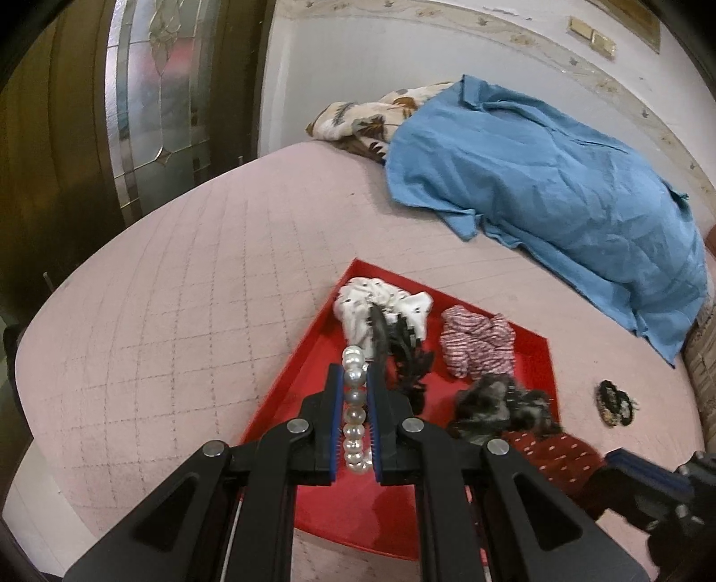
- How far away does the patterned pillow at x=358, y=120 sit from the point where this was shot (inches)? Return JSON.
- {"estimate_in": 22}
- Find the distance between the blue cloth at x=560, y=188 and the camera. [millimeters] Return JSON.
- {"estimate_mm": 412}
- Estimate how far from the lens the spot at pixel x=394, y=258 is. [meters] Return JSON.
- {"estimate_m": 0.35}
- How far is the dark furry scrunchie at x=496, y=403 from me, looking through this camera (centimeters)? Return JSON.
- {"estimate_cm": 17}
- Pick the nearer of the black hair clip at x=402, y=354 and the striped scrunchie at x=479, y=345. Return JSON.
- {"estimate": "black hair clip"}
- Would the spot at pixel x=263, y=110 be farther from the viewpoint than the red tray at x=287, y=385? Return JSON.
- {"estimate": true}
